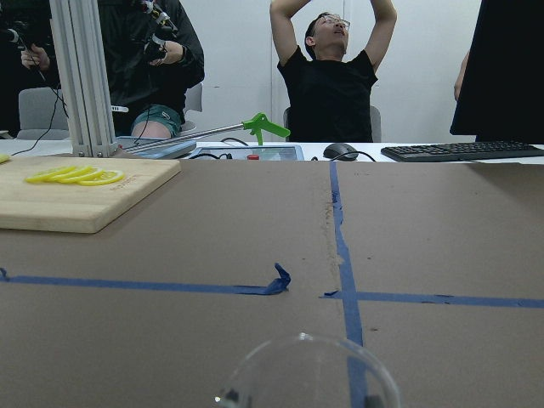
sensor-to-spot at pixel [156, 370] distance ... 8.5 inches.
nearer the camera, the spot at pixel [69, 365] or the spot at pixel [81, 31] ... The spot at pixel [69, 365].
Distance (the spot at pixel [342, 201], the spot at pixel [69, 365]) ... 13.1 inches.
